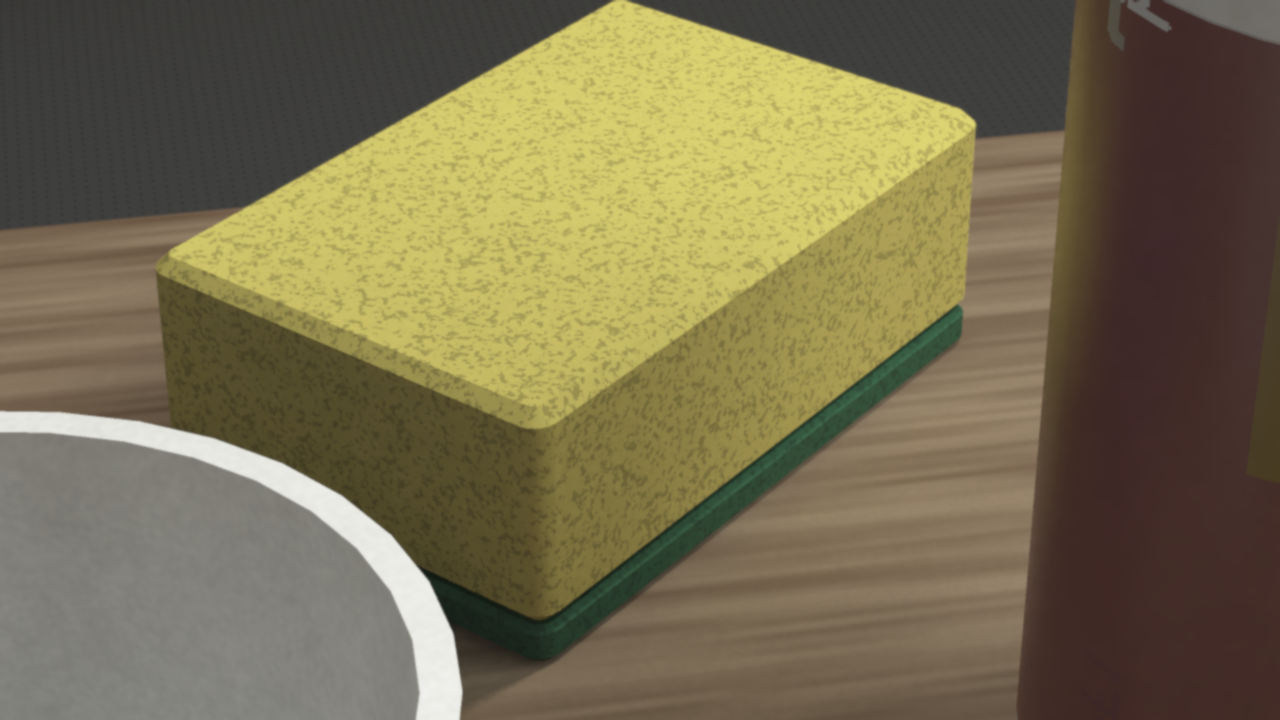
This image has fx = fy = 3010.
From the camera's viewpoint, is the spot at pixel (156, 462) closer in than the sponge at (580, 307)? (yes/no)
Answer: Yes
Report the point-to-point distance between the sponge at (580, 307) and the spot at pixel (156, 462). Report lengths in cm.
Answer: Approx. 16.3 cm
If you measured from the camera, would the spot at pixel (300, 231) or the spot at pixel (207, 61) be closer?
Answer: The spot at pixel (300, 231)
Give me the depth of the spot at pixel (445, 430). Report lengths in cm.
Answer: Approx. 39.0 cm
